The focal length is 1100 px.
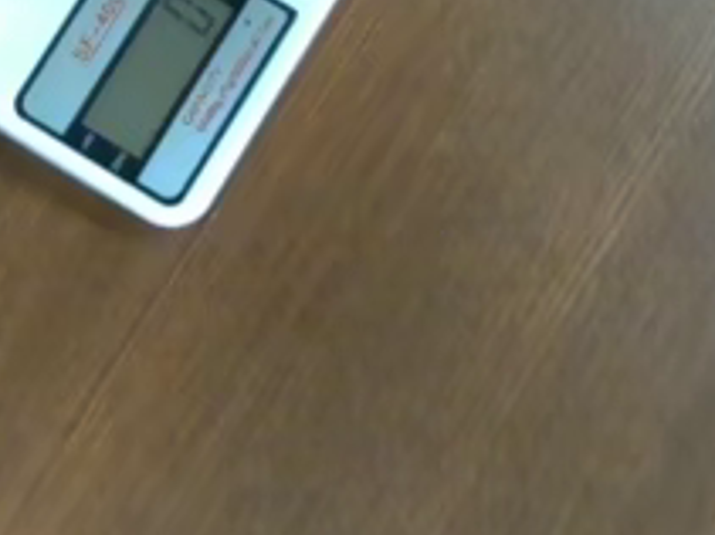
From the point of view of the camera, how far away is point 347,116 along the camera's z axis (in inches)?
13.02

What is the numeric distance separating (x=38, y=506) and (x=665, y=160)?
0.689ft

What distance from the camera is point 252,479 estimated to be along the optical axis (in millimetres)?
321

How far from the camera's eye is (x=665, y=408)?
0.330 m

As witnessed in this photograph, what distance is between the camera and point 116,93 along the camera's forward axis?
30.8 centimetres

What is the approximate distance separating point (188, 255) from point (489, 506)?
11.3 cm

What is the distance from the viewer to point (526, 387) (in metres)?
0.328

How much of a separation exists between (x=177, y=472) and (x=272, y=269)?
0.065 metres

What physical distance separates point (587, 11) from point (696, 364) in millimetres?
108

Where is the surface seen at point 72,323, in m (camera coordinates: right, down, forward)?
(-0.085, 0.017, 0.321)

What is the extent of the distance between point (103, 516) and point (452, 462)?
4.01 inches

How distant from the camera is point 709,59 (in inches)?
13.35

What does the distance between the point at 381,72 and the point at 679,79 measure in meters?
0.089

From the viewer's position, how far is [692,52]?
339 millimetres

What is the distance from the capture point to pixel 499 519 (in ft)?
1.067

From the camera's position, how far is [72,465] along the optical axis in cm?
31.8

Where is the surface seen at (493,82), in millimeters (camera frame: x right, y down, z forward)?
(40, -56, 334)

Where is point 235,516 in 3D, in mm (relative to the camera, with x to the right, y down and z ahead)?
(-36, 71, 320)
